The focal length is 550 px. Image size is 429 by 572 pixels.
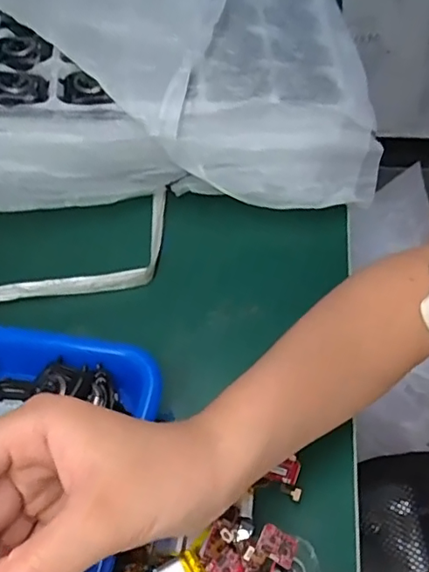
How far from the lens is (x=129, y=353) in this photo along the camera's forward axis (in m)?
0.329

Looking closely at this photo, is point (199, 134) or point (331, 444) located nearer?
point (331, 444)

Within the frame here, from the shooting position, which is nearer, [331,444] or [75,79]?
[331,444]

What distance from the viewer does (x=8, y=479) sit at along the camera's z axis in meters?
0.207

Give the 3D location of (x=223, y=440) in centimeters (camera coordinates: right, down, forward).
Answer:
(0.4, 6.5, 22.2)

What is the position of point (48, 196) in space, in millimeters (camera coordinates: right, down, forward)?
(-122, -62, 433)

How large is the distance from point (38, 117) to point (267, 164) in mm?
170

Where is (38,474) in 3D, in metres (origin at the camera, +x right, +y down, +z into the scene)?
(-0.068, 0.074, 0.208)

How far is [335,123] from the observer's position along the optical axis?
0.429 meters

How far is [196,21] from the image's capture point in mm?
479

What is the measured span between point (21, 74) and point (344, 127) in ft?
0.793

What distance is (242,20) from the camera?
49.2 cm

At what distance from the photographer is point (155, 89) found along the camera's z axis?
1.403 feet

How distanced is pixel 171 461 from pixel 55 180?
0.287m

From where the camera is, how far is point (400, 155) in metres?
1.267

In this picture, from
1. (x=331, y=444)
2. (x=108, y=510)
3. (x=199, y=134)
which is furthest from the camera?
(x=199, y=134)

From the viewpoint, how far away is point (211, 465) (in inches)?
8.44

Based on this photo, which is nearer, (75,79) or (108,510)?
(108,510)

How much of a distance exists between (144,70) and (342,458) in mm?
313

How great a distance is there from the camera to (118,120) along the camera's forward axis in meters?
0.426

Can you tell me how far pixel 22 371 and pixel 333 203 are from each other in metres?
0.258

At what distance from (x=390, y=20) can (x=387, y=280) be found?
835mm

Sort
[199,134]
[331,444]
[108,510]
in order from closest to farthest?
[108,510] → [331,444] → [199,134]
